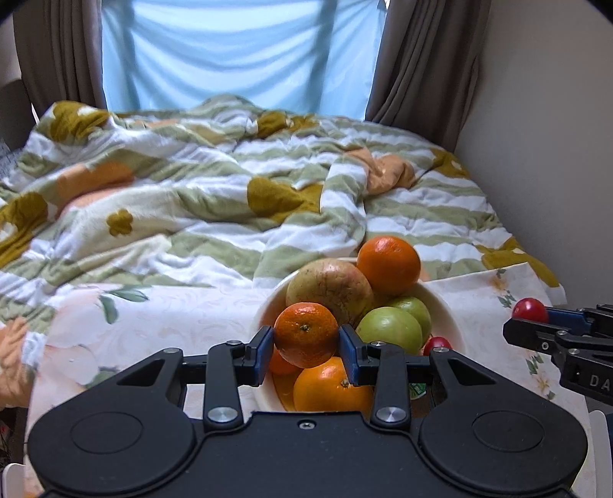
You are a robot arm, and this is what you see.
Checking: how far is the large pale apple seen at (330,291) from my camera right now? Report lengths in millimeters.
205 mm
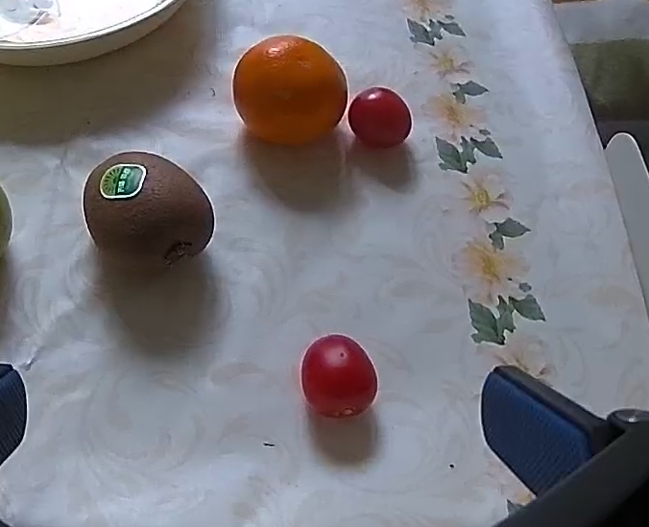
Checking: how far is the point at (574,300) from my camera right now? Report lengths in millimeters.
325 mm
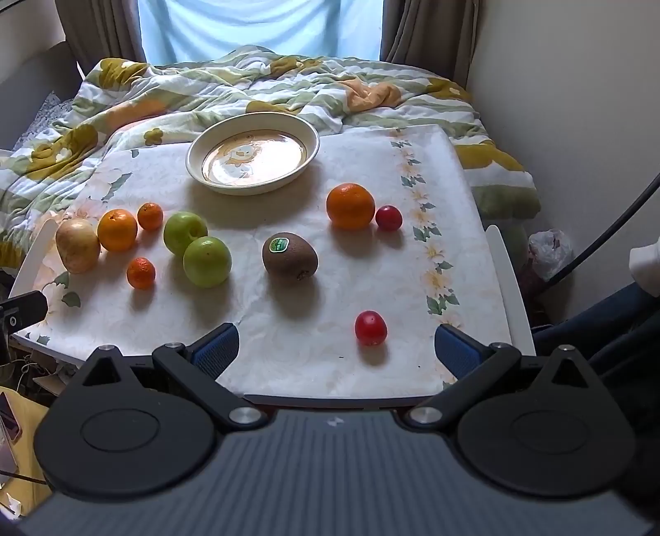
Checking: how far is the point at (341,264) from my camera right now? Report lengths in millimeters.
336 mm
